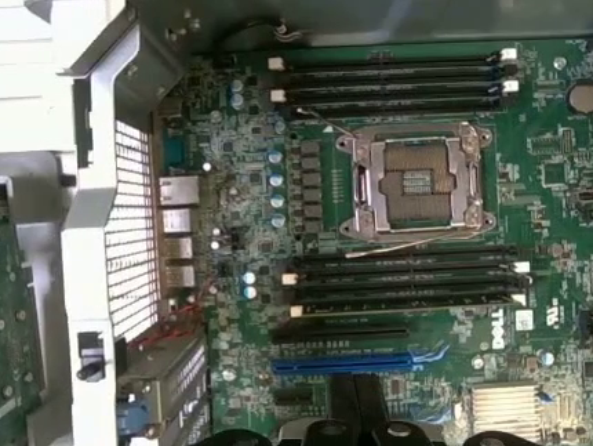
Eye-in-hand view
1. How far off is the surface at [421, 18] from whoever took this picture? In mm, please. Roughly is fine.
311
2. The surface at [108, 127] is it farther from camera than the surface at [203, 258]? Answer yes or no.
no
3. What is the depth value of the surface at [309, 293]? In mm, please. Roughly is fine.
349
4. What depth does the camera see the surface at [339, 86] at? In mm, please. Roughly is fine.
352
5. is the camera less than 200 millimeters away from the surface at [247, 359]
Answer yes or no.
no
6. Q: distance between the surface at [309, 293] and the surface at [250, 403]? In mm, please. Roughly is fine.
84
7. What's the z-distance of the surface at [250, 403] from the camera? In mm, please. Roughly is fine.
360
